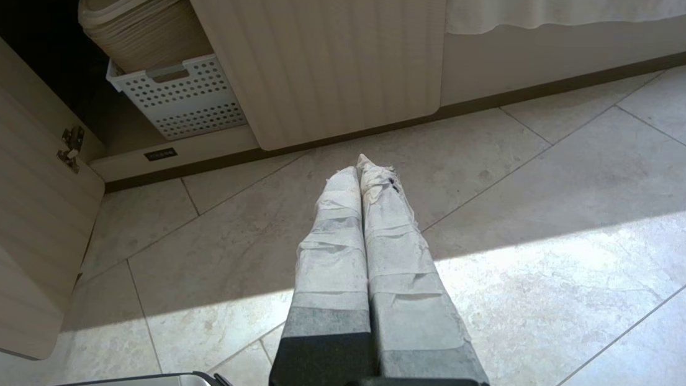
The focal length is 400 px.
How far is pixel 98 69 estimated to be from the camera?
1120 mm

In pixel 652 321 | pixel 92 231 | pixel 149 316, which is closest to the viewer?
pixel 652 321

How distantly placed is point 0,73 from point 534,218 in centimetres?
101.9

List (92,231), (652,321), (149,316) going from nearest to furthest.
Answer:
(652,321)
(149,316)
(92,231)

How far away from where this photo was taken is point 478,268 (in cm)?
71.3

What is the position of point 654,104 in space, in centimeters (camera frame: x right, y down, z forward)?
(66.0, -18.7, 86.0)

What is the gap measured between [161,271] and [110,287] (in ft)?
0.382

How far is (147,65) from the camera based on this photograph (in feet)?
2.544

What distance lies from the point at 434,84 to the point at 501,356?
1.689 ft

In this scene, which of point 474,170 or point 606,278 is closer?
point 606,278

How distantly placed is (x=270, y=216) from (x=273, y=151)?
17.8 cm

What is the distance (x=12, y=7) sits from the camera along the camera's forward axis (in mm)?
836

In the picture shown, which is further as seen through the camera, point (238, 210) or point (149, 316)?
point (238, 210)

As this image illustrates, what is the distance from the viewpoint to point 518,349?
0.628 m

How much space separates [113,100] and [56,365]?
67.4 cm

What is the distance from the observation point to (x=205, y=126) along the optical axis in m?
0.911

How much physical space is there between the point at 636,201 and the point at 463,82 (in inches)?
15.44

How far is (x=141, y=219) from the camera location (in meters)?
0.907

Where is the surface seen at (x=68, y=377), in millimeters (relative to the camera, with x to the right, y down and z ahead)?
(-528, 354, 724)

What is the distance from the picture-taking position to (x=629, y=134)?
827 millimetres

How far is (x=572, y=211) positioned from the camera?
29.49 inches

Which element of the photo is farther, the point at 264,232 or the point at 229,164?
the point at 229,164

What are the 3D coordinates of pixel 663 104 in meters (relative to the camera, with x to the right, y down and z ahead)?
(0.678, -0.188, 0.857)
